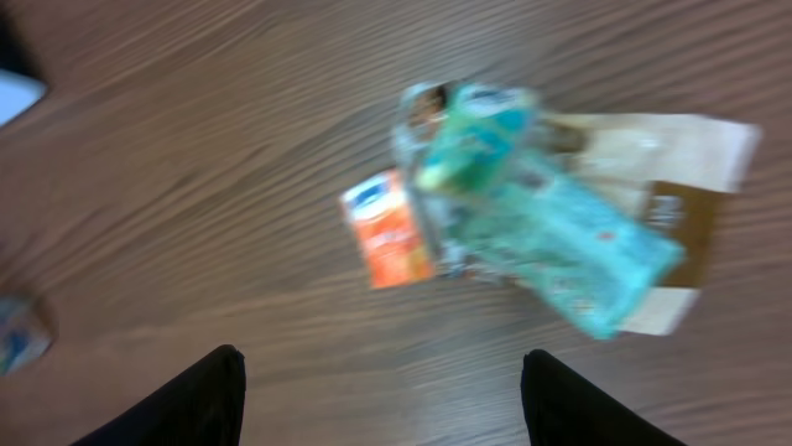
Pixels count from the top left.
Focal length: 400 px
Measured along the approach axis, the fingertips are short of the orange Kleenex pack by 174 millimeters.
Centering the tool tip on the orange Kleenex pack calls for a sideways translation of 12 millimeters left.
